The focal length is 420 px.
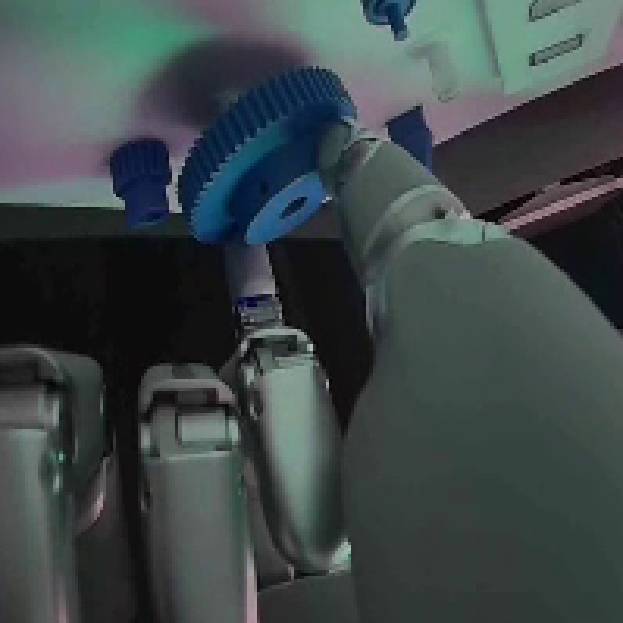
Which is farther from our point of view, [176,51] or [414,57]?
[414,57]

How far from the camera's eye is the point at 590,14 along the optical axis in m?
0.119

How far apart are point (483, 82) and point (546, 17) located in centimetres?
6.3

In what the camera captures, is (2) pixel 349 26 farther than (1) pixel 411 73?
No

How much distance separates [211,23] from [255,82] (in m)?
0.034

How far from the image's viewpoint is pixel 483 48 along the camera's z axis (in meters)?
0.149

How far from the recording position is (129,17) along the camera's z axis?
0.291 ft

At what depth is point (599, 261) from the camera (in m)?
1.890

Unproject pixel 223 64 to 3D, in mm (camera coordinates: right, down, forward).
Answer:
(-28, -60, 120)

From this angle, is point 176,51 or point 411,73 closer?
point 176,51

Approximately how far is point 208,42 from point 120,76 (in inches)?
1.02

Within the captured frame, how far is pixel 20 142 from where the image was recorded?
112mm

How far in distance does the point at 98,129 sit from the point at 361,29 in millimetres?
88

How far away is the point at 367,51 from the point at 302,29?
0.030m

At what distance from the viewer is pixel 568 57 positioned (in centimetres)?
14.9

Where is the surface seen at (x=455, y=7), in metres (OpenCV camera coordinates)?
(0.046, -0.081, 0.122)

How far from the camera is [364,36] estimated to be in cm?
12.7

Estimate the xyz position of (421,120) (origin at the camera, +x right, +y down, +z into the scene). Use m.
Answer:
(0.051, -0.074, 0.191)

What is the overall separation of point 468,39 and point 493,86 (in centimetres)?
5.5

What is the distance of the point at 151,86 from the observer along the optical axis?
0.117 metres

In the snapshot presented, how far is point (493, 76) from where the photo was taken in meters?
0.177
